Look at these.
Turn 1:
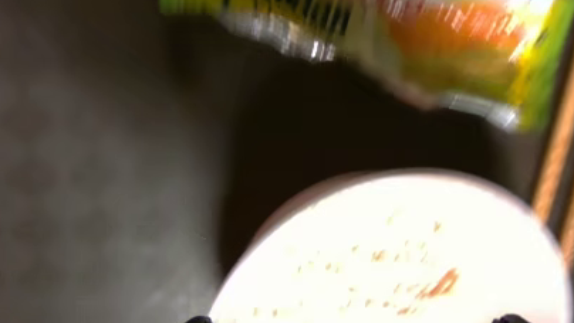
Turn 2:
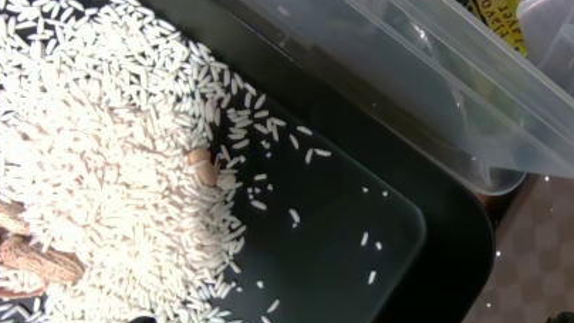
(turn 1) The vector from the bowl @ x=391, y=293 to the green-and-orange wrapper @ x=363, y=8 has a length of 4.1 inches.
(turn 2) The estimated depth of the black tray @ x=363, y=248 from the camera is 7.8 inches.
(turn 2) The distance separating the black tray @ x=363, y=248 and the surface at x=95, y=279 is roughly 4.2 inches.
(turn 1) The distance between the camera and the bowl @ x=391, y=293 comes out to 6.7 inches.
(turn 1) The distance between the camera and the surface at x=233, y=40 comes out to 6.2 inches.
